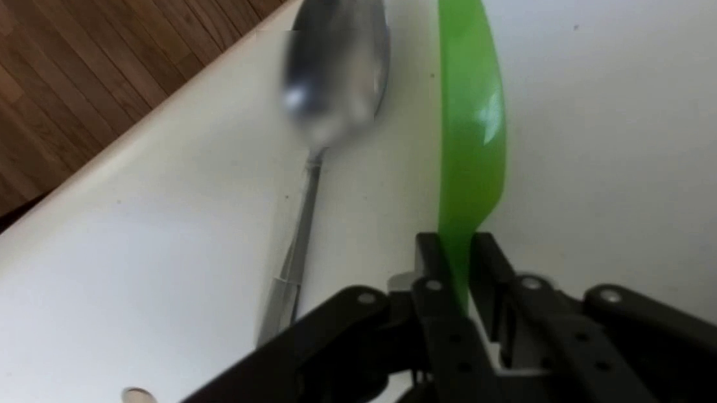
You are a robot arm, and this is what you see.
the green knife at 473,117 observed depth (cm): 14.9
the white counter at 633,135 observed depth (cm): 16.5
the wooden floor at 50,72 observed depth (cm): 120.4
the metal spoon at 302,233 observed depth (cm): 19.2
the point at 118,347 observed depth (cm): 22.9
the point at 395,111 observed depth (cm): 17.0
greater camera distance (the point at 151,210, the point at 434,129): point at 151,210
